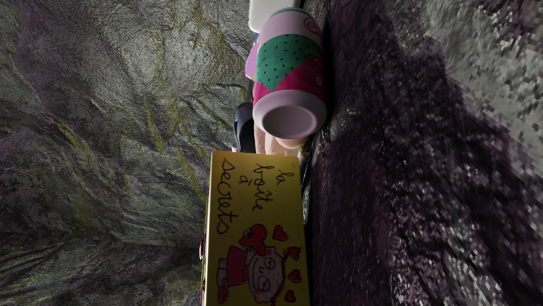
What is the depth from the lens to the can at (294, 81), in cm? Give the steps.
Opposite edges: (289, 8), (289, 139)
Actual size across the view ~ 16.7 cm
Size in pixels = 139 - 8 = 131 px
Focal length ~ 390 px
Depth = focal length * actual size / size in pixels = 390 * 16.7 / 131 = 49.7 cm
